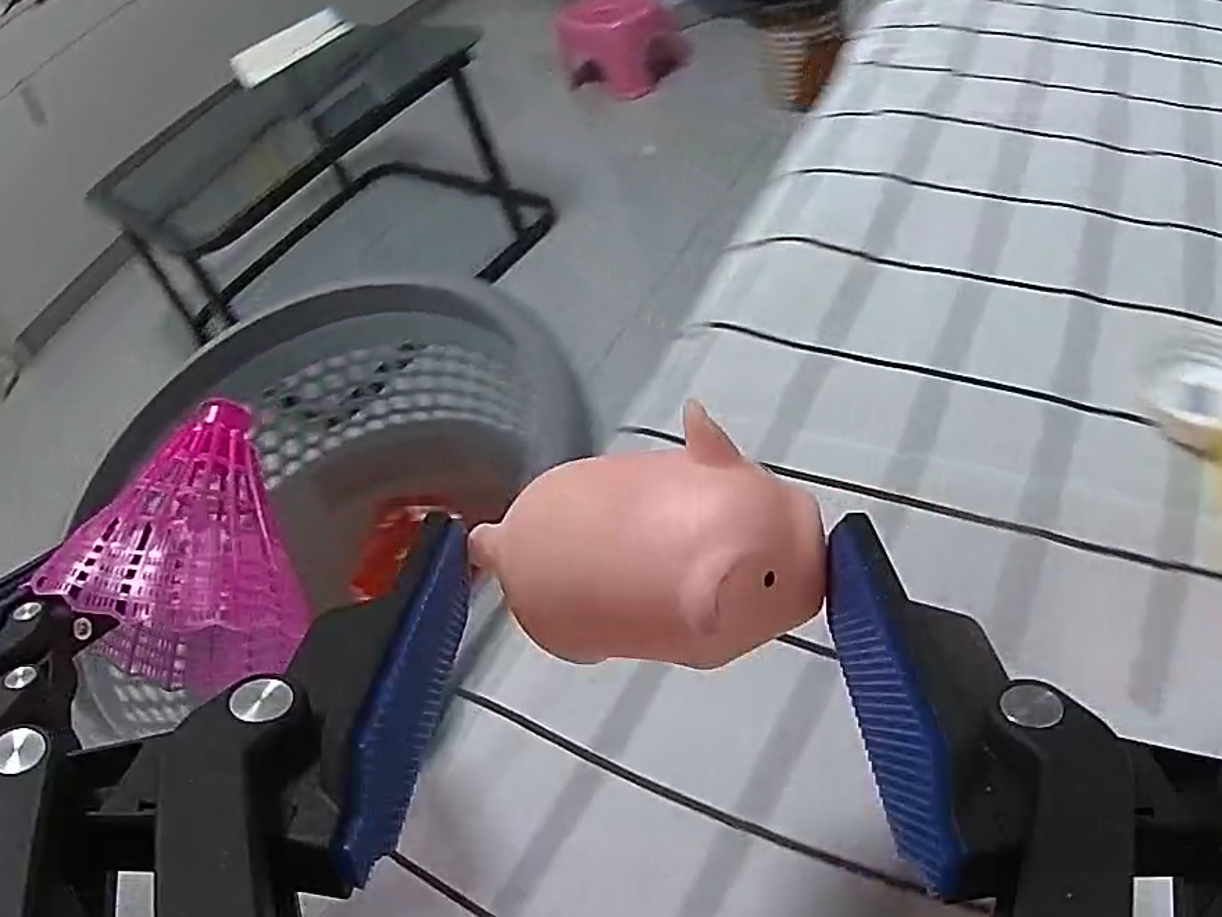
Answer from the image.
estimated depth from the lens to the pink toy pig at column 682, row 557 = 0.11 m
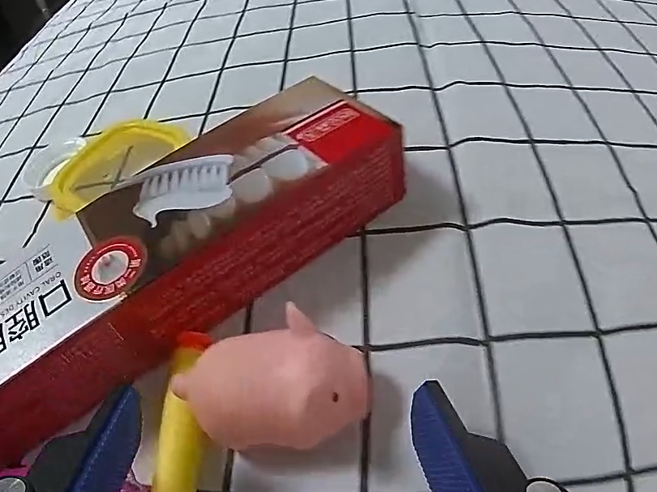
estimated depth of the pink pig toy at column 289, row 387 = 0.12 m
